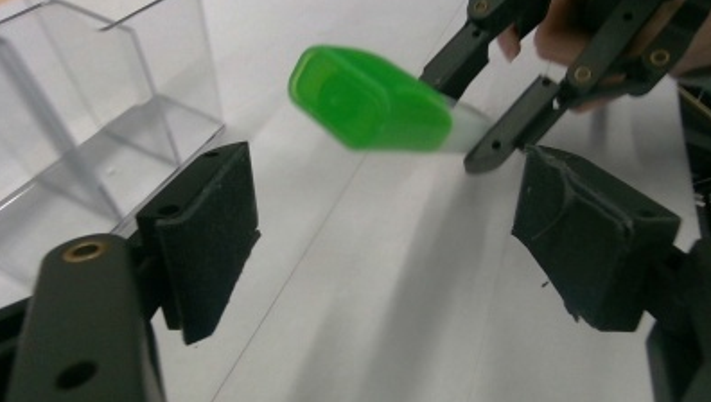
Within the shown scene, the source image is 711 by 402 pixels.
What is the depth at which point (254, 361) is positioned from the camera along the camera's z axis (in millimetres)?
158

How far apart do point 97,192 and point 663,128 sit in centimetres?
37.2

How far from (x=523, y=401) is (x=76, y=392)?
0.164 meters

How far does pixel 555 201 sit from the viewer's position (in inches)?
3.60

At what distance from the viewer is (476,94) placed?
0.288m

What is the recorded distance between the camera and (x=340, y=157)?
0.235 meters

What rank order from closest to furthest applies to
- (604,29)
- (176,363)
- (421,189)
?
(604,29) → (176,363) → (421,189)

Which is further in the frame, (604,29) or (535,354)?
(535,354)

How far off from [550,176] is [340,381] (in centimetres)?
11.4

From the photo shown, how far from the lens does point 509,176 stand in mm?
239

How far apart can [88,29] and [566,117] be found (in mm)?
293

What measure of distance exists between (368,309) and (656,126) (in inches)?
10.78

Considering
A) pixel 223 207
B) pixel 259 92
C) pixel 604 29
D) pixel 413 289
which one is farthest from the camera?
pixel 259 92

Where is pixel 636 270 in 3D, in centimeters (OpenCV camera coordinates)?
(5.5, 1.3, 7.4)

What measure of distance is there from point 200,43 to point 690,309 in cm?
20.6

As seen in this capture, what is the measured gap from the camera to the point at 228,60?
0.925 feet

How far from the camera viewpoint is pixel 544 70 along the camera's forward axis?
1.053 ft

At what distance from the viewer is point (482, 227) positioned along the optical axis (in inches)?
8.40

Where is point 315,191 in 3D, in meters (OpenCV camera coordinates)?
(-0.022, -0.005, 0.216)

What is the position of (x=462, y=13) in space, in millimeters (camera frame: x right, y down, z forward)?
(101, -176, 365)

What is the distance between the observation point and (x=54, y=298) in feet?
0.194

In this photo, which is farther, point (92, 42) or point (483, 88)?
point (483, 88)

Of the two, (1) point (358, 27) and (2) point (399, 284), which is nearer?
(2) point (399, 284)
